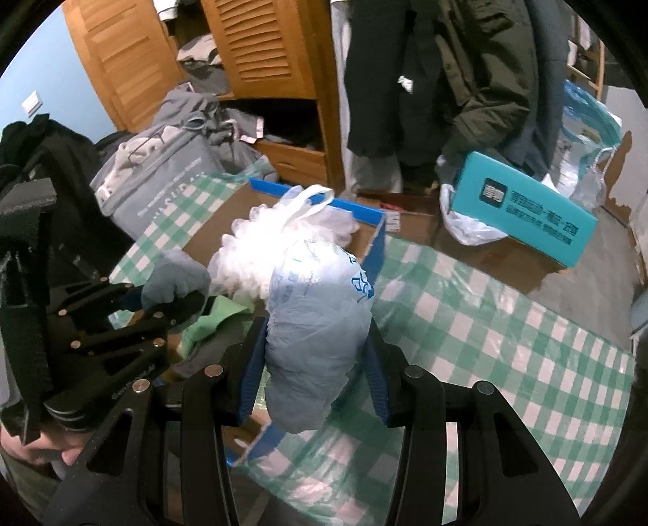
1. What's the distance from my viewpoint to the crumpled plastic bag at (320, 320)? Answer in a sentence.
The crumpled plastic bag at (320, 320) sits about 0.105 meters away.
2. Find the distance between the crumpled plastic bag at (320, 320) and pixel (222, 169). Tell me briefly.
About 0.699 meters apart.
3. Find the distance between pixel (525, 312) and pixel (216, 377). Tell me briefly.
Roughly 0.396 meters in a straight line.
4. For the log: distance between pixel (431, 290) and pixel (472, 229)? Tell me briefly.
Roughly 0.228 meters in a straight line.
